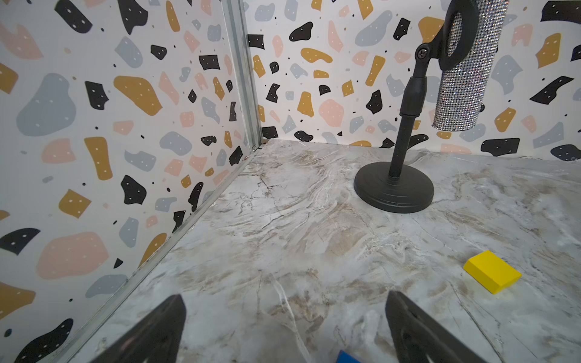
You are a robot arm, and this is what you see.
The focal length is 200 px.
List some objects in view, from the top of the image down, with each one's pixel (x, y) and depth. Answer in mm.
silver rhinestone microphone: [462, 87], 207 mm
black microphone stand: [394, 186], 308 mm
yellow block: [495, 275], 198 mm

